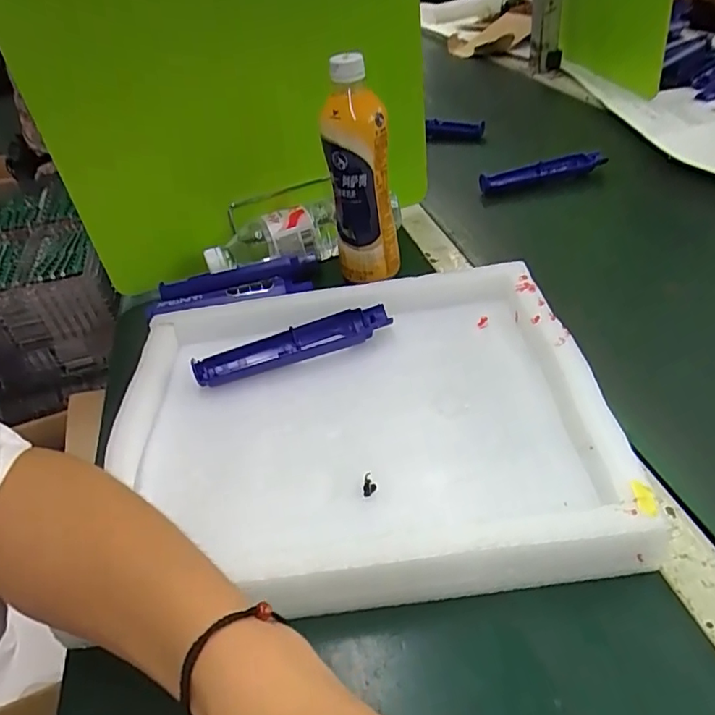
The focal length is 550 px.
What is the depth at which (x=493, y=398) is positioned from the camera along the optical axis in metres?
0.41

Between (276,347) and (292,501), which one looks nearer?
(292,501)

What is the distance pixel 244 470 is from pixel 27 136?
128.3cm

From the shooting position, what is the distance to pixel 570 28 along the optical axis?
3.529 feet

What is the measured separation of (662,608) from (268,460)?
0.861ft

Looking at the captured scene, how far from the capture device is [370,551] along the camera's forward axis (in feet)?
1.00

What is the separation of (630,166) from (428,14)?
0.99m

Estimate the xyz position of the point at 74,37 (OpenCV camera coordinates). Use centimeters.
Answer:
(-17.0, -19.2, 32.8)

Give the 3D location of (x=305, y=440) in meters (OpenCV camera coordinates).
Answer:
(-0.039, 0.062, 0.410)

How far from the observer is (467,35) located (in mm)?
1409

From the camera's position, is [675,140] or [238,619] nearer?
[238,619]

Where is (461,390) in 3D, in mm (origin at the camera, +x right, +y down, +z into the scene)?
(80, 26, 424)

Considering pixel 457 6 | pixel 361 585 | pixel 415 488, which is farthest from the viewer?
pixel 457 6

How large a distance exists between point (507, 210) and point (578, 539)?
501mm

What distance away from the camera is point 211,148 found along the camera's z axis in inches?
18.29

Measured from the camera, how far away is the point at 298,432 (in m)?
0.42

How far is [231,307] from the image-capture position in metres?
0.52

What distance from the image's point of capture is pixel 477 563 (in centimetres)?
30.1

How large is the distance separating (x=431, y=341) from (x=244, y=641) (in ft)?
1.01

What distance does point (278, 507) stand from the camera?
0.36 meters

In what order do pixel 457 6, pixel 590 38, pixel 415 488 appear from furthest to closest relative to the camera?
pixel 457 6 → pixel 590 38 → pixel 415 488

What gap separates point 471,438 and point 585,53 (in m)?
0.99

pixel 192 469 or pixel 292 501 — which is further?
pixel 192 469
